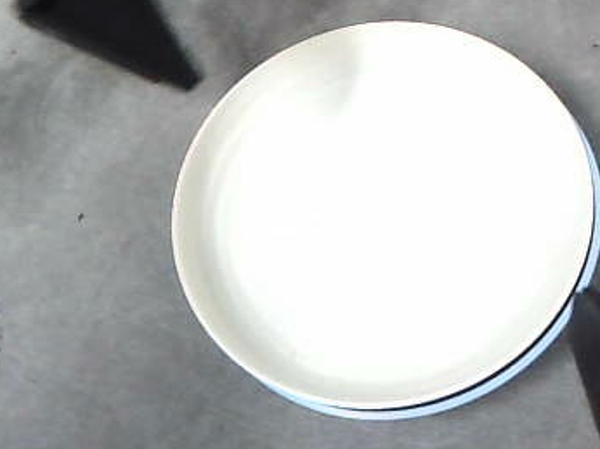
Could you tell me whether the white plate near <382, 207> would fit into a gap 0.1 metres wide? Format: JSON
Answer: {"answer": false}
